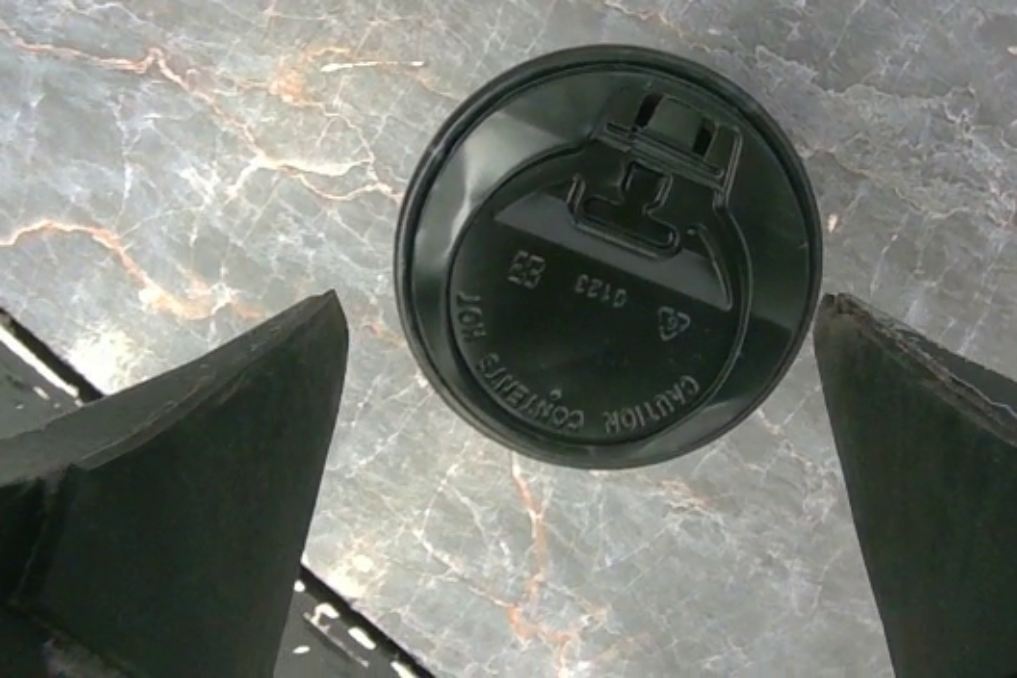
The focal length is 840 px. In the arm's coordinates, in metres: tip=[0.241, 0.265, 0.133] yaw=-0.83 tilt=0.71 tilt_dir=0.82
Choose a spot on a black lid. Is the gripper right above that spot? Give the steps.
Black lid: at (611, 239)
Spot straight below the gripper: (584, 289)
Gap right in the image: about 0.005 m
Gap up in the image: about 0.010 m
Image right, in the arm's axes = (cos(yaw), sin(yaw)) = (cos(-0.83), sin(-0.83)) = (0.675, -0.738)
Image up, in the arm's axes = (-sin(yaw), cos(yaw)) = (0.738, 0.675)
Move = gap right * image right + gap up * image up = 0.005 * (0.675, -0.738) + 0.010 * (0.738, 0.675) = (0.011, 0.003) m
Goal = tip + move = (0.241, 0.265) + (0.011, 0.003) = (0.252, 0.268) m
Length of the move = sqrt(0.011^2 + 0.003^2) = 0.011 m
Lined up (within 0.02 m)? 0.011 < 0.02, so yes
